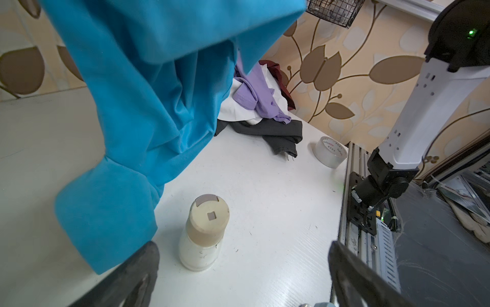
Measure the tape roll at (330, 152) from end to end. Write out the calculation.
Physical size ≈ 9.2 cm
Edge pixels: (317, 143), (342, 161)
Size in pixels = √((342 - 317)² + (161 - 143)²) = 31 px
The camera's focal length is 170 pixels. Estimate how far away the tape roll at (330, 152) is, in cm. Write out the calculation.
Depth = focal length × physical size / size in pixels = 170 × 9.2 / 31 = 50.5 cm
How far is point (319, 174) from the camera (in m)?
0.503
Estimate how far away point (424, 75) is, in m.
0.300
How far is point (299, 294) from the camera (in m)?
0.275
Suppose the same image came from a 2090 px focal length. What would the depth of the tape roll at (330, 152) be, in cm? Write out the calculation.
Depth = focal length × physical size / size in pixels = 2090 × 9.2 / 31 = 620.3 cm
